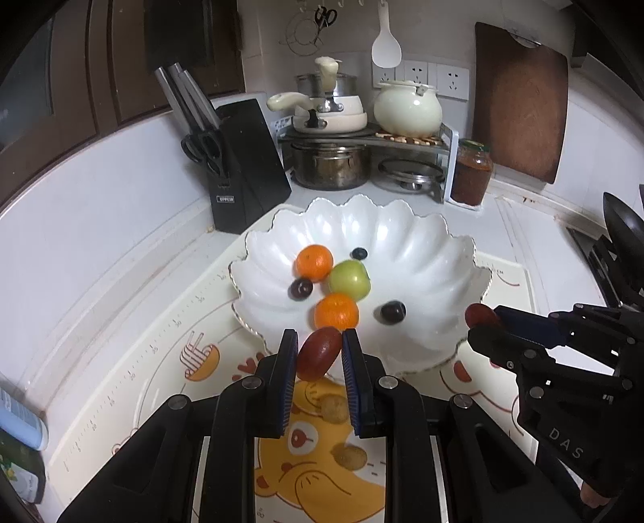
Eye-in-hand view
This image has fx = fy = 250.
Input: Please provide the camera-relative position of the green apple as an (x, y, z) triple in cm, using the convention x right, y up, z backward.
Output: 3.2, -0.7, -26.4
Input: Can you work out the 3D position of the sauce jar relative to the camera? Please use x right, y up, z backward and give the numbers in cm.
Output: 32.8, 21.6, -42.8
